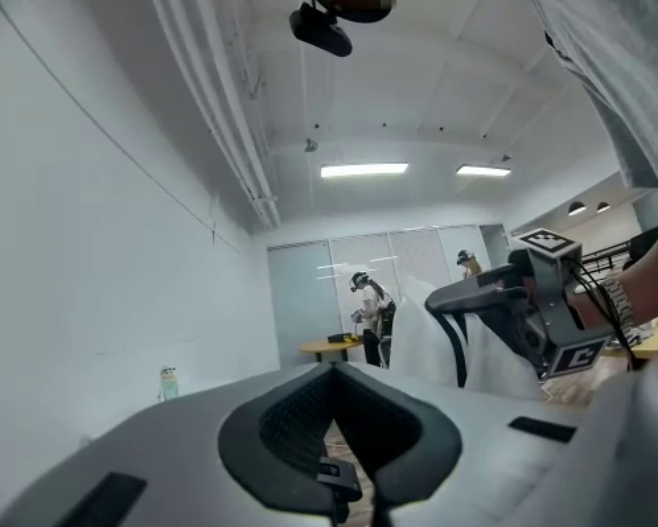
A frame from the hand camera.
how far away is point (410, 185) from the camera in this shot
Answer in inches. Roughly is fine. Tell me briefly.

Point (410, 185) lies at roughly 150 in from the camera.

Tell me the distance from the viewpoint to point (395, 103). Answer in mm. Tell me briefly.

Looking through the camera, point (395, 103) is about 2393 mm away.

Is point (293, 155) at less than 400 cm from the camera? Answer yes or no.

yes

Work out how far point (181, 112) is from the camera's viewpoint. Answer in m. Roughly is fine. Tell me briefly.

From the viewpoint of this photo, point (181, 112) is 1.37 m away.

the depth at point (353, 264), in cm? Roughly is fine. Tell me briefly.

The depth of point (353, 264) is 344 cm.

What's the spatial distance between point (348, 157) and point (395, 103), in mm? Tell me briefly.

Taking depth into account, point (348, 157) and point (395, 103) are 1125 mm apart.

